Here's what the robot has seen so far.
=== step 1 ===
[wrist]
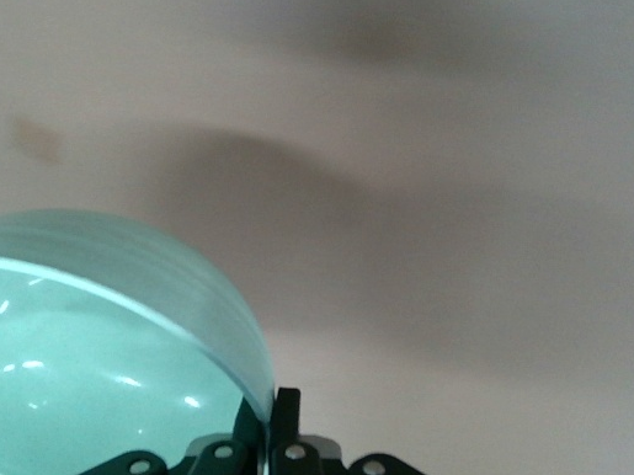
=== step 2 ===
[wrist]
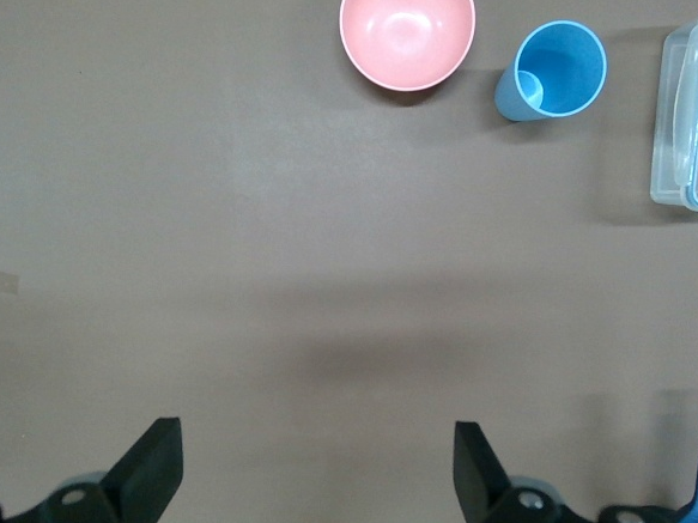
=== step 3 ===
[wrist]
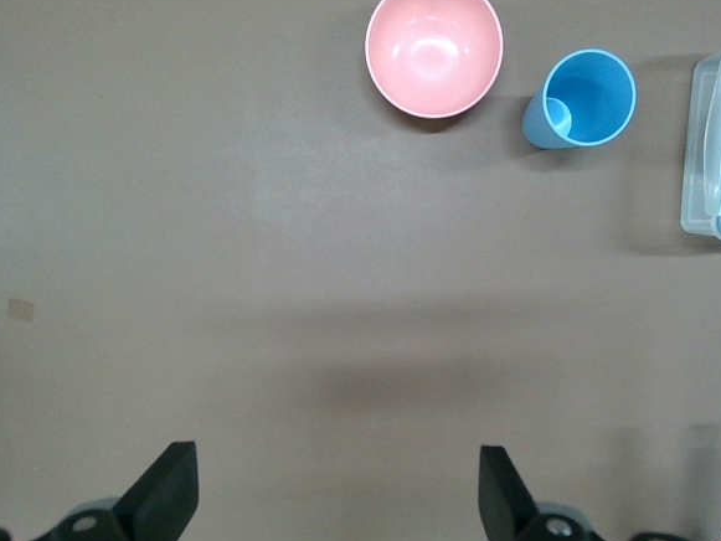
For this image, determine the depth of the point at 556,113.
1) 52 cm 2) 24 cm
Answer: 1
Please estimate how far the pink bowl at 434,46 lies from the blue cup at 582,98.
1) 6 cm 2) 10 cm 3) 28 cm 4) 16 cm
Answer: 4
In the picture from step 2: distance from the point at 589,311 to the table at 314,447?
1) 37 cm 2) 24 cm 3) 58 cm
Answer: 1
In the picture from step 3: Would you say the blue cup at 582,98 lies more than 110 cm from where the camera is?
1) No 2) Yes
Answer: 1
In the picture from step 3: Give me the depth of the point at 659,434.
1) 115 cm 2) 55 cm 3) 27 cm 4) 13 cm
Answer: 2
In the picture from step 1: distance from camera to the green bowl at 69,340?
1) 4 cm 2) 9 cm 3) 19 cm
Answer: 3
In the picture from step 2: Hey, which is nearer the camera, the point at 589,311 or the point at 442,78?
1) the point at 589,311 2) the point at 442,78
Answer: 2
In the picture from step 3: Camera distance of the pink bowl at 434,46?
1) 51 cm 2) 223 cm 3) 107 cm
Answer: 1
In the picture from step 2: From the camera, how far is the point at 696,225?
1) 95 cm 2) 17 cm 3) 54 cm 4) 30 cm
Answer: 3
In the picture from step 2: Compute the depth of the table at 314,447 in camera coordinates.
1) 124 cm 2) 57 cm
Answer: 2
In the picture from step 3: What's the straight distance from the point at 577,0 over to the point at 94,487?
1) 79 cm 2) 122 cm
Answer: 1
